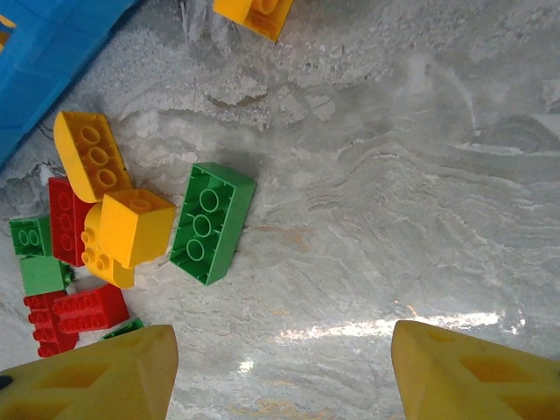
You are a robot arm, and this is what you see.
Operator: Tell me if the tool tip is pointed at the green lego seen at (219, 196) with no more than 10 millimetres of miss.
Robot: No
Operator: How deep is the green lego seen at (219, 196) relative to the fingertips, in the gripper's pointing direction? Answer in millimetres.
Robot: That'd be 101 millimetres.
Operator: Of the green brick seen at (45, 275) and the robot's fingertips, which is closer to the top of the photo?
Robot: The green brick seen at (45, 275) is nearer the top of the photo than the robot's fingertips.
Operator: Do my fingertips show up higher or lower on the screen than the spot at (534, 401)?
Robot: The fingertips are higher in the image.
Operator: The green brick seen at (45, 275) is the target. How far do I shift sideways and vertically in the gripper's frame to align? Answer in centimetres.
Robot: It's 19.6 centimetres left and 9.7 centimetres down in the gripper's frame.
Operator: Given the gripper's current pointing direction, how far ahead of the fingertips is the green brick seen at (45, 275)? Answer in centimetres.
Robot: 16.3 centimetres along the approach axis.
